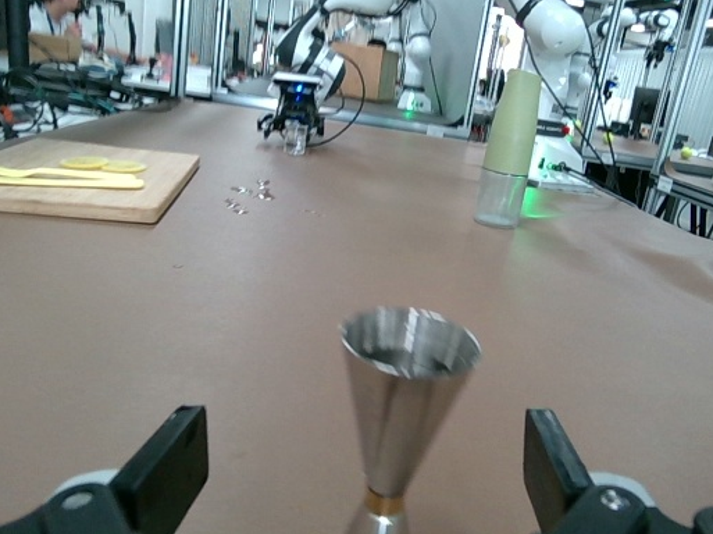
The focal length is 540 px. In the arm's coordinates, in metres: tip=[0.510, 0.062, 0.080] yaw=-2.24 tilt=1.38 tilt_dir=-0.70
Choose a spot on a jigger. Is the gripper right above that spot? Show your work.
Jigger: at (412, 358)
Where the gripper would land: (368, 418)
Gap right in the image ~ 0.013 m
Gap up in the image ~ 0.028 m
Image right, in the arm's axes = (cos(yaw), sin(yaw)) = (cos(-2.24), sin(-2.24)) = (-0.620, -0.784)
Image up, in the arm's axes = (-sin(yaw), cos(yaw)) = (0.784, -0.620)
Move = gap right * image right + gap up * image up = 0.013 * (-0.620, -0.784) + 0.028 * (0.784, -0.620) = (0.014, -0.028) m
New position = tip + move = (0.510, 0.062) + (0.014, -0.028) = (0.524, 0.034) m
Distance to move = sqrt(0.014**2 + (-0.028)**2) = 0.031 m
Lined up (within 0.02 m)? 0.031 >= 0.02, so no
